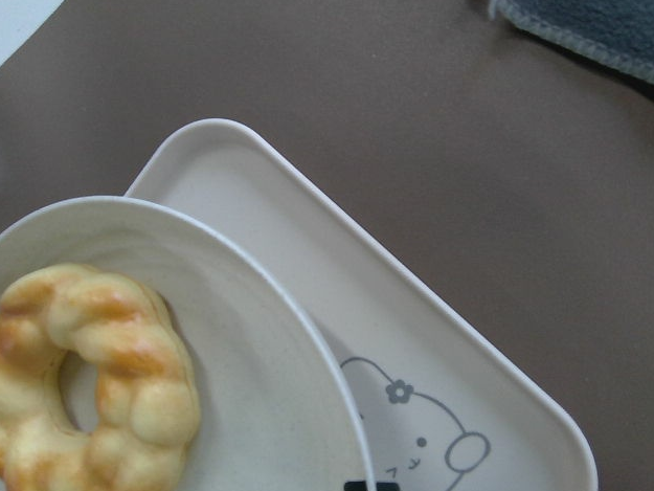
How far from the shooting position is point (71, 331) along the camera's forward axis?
179 mm

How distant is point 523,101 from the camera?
18.4cm

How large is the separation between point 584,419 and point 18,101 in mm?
308

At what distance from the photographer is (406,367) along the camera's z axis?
0.195 m

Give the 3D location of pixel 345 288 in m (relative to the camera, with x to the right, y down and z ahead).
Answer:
(0.008, 0.018, 0.203)

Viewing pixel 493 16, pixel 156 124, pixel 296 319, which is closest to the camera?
pixel 296 319

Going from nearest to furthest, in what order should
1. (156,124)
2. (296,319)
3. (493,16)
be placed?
(296,319) < (493,16) < (156,124)

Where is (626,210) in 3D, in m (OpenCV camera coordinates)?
(0.108, -0.012, 0.173)

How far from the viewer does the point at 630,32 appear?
0.166 m

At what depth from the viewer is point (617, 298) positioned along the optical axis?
17.4 centimetres

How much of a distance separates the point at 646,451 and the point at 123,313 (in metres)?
0.194

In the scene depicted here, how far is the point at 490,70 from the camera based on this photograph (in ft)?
0.616

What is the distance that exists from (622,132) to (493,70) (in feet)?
0.170

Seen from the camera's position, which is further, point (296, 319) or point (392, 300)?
point (392, 300)

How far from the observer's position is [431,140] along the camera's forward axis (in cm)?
19.4

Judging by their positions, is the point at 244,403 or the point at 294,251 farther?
the point at 294,251

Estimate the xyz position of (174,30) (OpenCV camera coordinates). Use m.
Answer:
(-0.073, -0.103, 0.232)

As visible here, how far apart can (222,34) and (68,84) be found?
0.090 meters

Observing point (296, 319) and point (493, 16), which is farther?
point (493, 16)

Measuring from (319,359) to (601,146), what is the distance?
0.128 metres

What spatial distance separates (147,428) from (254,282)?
0.064m

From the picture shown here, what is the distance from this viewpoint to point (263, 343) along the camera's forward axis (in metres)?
0.177

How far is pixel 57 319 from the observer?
0.179 metres
